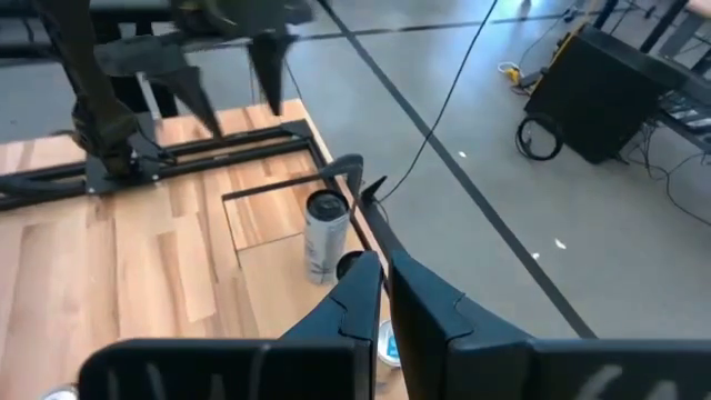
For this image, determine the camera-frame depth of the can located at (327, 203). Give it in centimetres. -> Roughly 46.1 centimetres.
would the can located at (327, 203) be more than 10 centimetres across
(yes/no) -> No.
